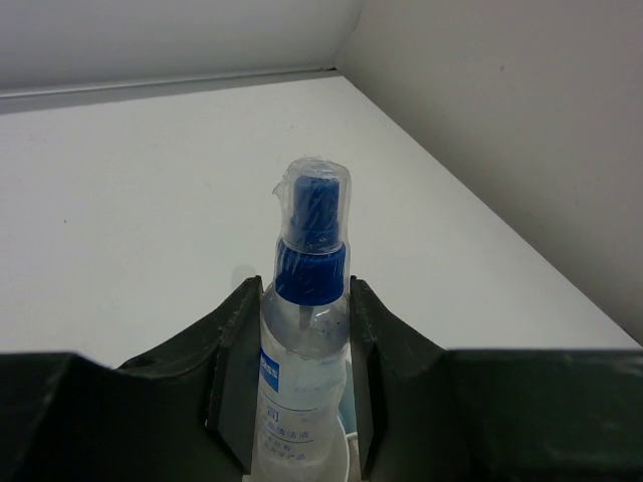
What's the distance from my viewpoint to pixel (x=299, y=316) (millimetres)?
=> 123 mm from the camera.
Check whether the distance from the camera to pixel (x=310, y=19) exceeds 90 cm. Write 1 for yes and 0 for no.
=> 0
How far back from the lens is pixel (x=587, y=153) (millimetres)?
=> It's roughly 569 mm from the lens.
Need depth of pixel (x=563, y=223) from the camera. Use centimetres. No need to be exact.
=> Maybe 62 cm.
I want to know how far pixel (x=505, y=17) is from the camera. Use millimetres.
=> I'd say 574 mm.
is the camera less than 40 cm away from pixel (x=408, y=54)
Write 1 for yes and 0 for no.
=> 0
